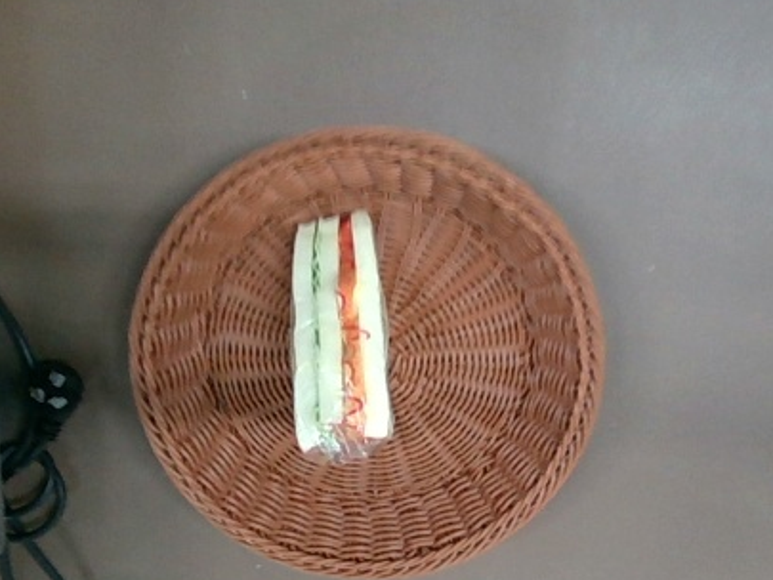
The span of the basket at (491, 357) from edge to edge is 0.29m.
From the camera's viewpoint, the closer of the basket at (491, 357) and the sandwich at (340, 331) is the sandwich.
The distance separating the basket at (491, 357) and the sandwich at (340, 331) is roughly 0.13m.
